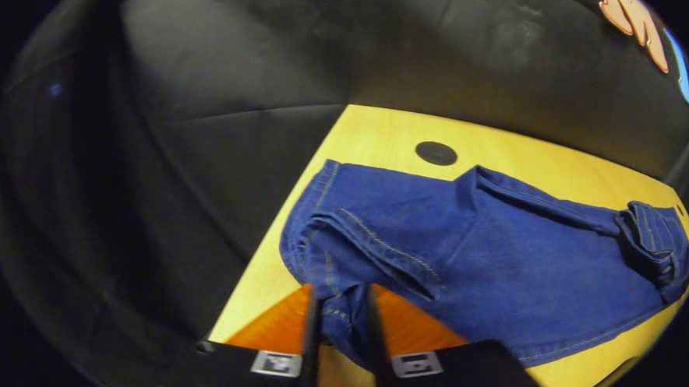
Input: Estimate the distance from the camera to the spot at [245, 13]. [cm] Digits only.
Output: 27
Input: Estimate the distance from the camera to the yellow wooden table near [387, 131]. [cm] Digits only.
Output: 34
Input: Estimate the distance from the camera to the spot at [211, 60]. [cm] Digits only.
Output: 32
Input: Estimate the distance from the camera to the spot at [334, 157]. [cm] Digits only.
Output: 29
Input: Estimate the distance from the camera to the spot at [178, 138]. [cm] Digits only.
Output: 37
Input: Estimate the distance from the camera to the spot at [383, 40]. [cm] Digits only.
Output: 30
Input: What's the z-distance of the spot at [404, 339] from the camera? [cm] Digits only.
Output: 8
Input: What's the camera's distance to the spot at [523, 64]? [cm] Digits only.
Output: 26
